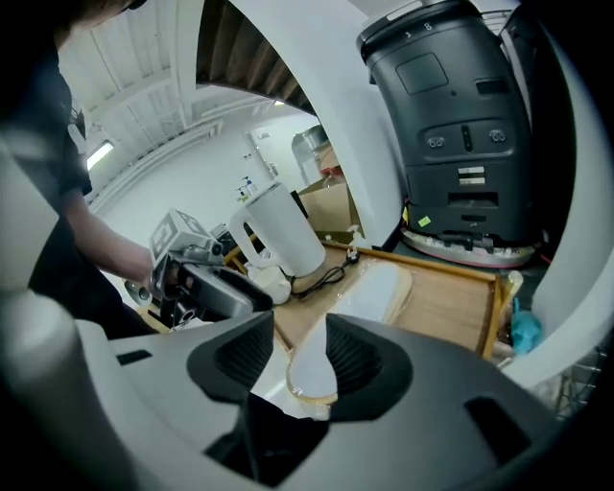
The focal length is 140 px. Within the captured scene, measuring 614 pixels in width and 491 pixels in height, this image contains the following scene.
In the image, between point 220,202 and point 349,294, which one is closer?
point 349,294

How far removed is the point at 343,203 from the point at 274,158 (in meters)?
2.794

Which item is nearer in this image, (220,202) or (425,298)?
(425,298)

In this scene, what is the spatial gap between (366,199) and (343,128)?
0.324 m

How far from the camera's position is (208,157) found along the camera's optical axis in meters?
2.212

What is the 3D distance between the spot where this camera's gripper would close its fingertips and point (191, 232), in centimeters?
17.6

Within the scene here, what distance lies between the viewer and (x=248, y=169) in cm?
263.2

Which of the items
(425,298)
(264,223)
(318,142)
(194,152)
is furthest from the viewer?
(194,152)

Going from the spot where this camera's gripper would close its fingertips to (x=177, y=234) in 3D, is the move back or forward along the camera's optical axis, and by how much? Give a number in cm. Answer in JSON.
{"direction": "forward", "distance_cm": 4.7}

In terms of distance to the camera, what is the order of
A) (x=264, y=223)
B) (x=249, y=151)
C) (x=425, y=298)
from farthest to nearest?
(x=249, y=151)
(x=264, y=223)
(x=425, y=298)

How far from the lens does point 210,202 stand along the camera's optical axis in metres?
2.368

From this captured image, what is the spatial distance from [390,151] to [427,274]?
0.814 m

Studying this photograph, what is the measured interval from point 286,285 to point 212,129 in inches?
124.71

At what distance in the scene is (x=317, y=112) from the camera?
0.498m

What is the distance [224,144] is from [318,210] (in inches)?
109.51

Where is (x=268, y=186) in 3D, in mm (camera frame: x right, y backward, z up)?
(-75, -311, 132)

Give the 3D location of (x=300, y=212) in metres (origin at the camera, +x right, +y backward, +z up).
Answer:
(-0.002, -0.391, 0.089)

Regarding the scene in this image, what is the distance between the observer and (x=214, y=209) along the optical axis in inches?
95.39

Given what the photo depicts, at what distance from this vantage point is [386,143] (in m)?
0.649

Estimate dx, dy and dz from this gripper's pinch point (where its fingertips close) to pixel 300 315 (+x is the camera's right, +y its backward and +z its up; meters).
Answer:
(0.005, -0.201, -0.108)

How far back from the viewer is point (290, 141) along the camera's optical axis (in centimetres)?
289.4

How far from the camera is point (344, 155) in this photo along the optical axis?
1.838 feet

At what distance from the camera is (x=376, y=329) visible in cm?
6.3

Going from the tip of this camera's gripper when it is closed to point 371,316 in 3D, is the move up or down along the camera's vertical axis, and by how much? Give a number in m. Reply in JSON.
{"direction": "down", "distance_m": 0.064}

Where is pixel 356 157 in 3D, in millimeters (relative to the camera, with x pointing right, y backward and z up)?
(232, -536, 367)

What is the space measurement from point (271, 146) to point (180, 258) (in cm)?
342.2

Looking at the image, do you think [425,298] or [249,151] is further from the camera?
[249,151]
